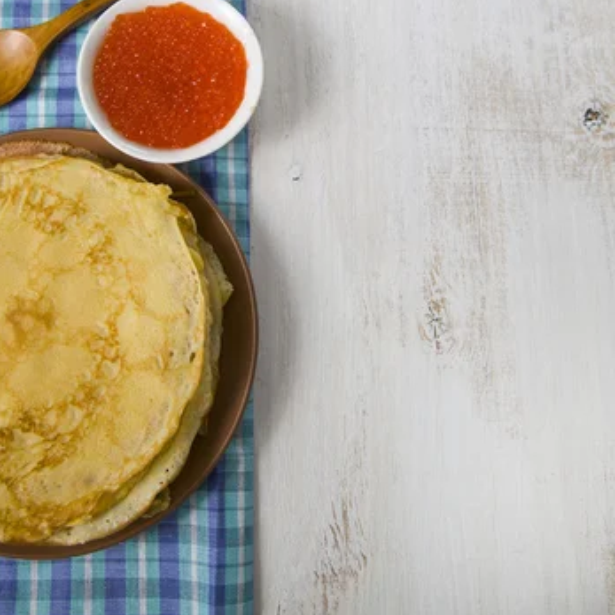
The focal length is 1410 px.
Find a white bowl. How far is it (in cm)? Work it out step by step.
Pixel: (197, 4)
Edge pixels: (84, 105), (254, 36)
Apparent span = sqrt((254 - 84)**2 + (105 - 36)**2) = 183 px
Physical span ~ 10.3 cm
Depth = focal length * physical span / apparent span = 1410 * 10.3 / 183 = 79.4 cm
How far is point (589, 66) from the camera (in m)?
0.84
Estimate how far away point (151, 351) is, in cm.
71.9
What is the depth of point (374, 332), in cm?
79.2
